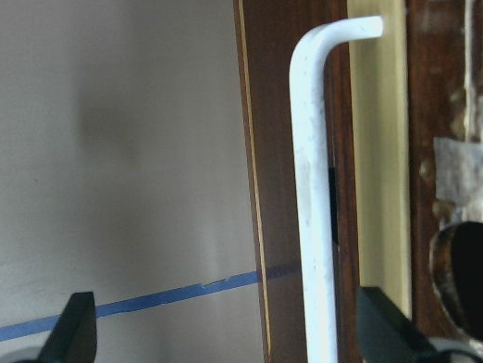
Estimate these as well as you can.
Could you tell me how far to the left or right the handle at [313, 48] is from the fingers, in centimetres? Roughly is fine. Right 3 cm.
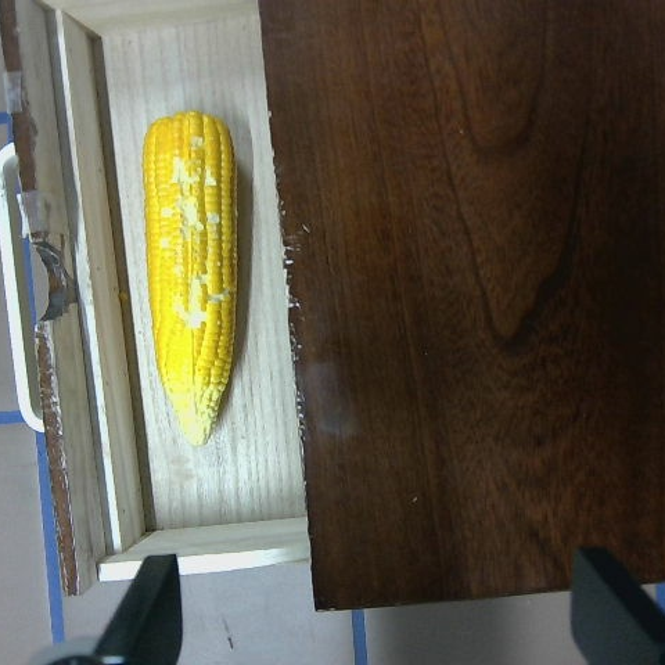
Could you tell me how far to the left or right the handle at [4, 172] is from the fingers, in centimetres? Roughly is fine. Left 19 cm.
